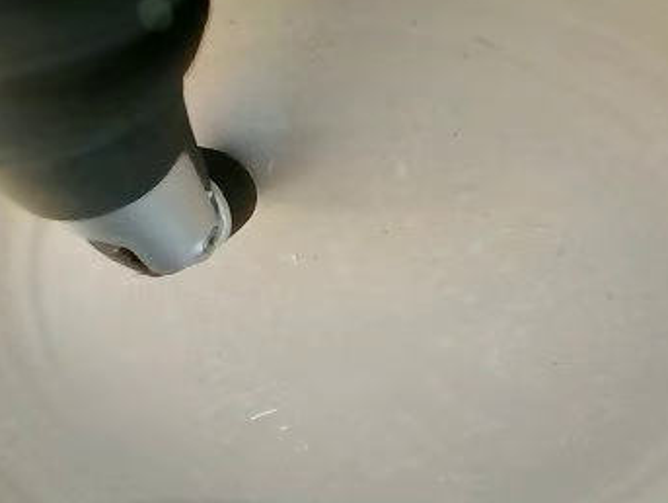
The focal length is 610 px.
Prompt: How far off is the spot at [123, 98] from the spot at [367, 330]? [cm] Reply in plain English.
Response: approx 9.7 cm

Prompt: Identify the one closer to the camera: the spot at [300, 188] or the spot at [573, 86]. Reply in plain English.
Response: Should be the spot at [573, 86].

Prompt: The spot at [402, 472] or the spot at [415, 104], farther from camera? Reply in plain English.
Response: It's the spot at [402, 472].

Prompt: If you measured from the camera, would the spot at [123, 98] or the spot at [439, 262] be closer? Reply in plain English.
Response: That's the spot at [123, 98].

Prompt: How far does the camera sit from the spot at [367, 330]? [cm] Reply in plain English.
Response: The camera is 14.8 cm from the spot at [367, 330].

Prompt: need distance the spot at [573, 86] to the spot at [402, 472]
[cm] Reply in plain English.
Response: Close to 10.7 cm.

